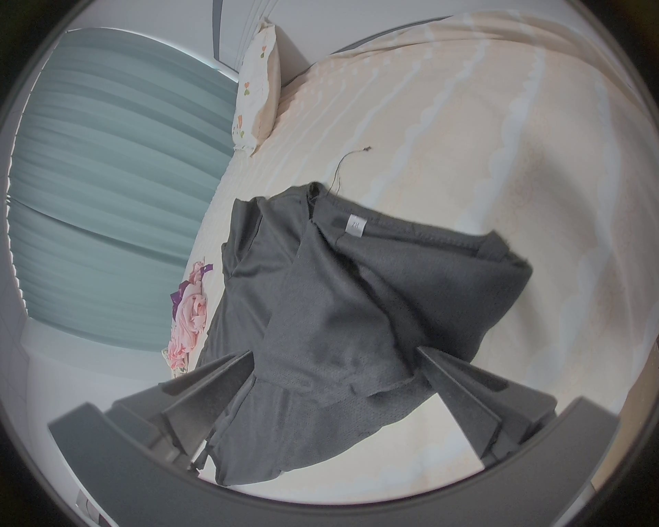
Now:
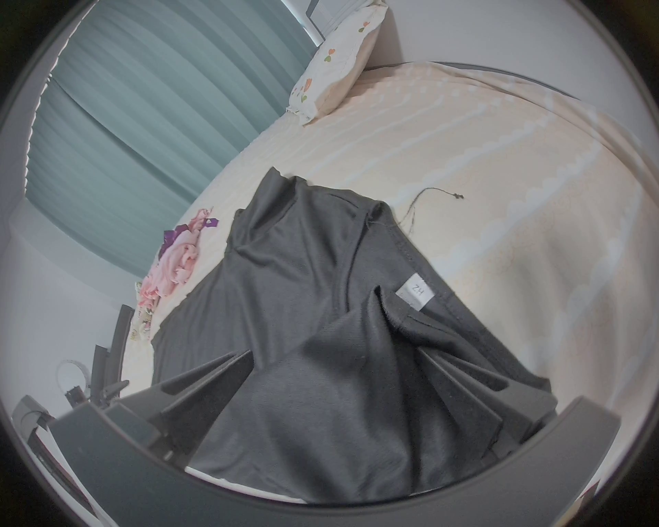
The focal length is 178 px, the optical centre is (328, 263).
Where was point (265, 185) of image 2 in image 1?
[235, 215]
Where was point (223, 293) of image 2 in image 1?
[233, 313]
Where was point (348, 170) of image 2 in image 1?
[291, 174]
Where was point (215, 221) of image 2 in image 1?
[210, 266]
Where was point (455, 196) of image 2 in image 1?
[365, 149]
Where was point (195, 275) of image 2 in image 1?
[209, 315]
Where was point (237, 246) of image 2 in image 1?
[232, 271]
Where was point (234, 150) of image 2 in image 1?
[205, 203]
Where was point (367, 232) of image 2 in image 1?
[314, 208]
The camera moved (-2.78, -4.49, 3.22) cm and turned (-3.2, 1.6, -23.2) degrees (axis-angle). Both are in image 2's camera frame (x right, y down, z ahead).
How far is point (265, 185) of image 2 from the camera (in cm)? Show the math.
Same point in image 1: (235, 215)
Lens distortion: too large to triangulate
Depth by eye ≈ 25.7 cm
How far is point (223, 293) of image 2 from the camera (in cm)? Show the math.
Same point in image 1: (233, 313)
Lens distortion: too large to triangulate
Depth by eye ≈ 22.5 cm
